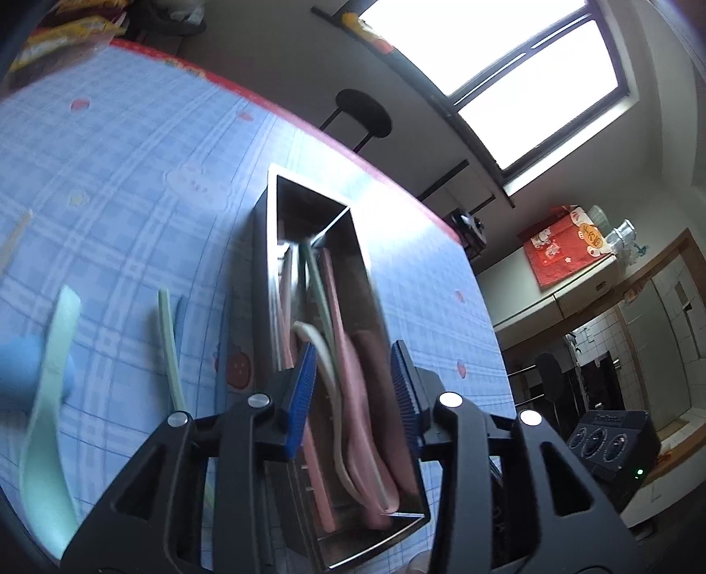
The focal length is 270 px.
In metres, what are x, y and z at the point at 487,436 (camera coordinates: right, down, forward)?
(0.039, 0.044, 0.062)

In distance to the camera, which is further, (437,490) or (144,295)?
(437,490)

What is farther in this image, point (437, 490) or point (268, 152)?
point (268, 152)

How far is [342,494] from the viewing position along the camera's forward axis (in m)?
0.140

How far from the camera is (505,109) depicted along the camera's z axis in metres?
1.107

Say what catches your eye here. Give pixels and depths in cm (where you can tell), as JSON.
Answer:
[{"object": "blue spoon", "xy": [27, 369]}, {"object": "steel tray", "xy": [360, 247], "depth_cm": 23.6}, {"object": "mint green stick", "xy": [170, 349], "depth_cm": 12.3}, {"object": "mint green spoon", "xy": [49, 406]}]

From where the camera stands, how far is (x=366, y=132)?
1.031 metres

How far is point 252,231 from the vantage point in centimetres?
21.4

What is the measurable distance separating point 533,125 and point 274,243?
1.777 m

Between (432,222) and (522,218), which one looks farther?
(522,218)

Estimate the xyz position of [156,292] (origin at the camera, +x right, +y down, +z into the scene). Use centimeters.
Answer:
(-12.1, 0.6, 13.5)

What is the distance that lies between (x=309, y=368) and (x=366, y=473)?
0.094m

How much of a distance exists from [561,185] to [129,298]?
2.064 metres

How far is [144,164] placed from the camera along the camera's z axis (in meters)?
0.160

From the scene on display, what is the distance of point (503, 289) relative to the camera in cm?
163.2

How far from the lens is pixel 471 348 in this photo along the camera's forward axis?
0.390m

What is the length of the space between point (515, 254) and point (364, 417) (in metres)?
1.869

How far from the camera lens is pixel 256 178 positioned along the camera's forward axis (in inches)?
9.83
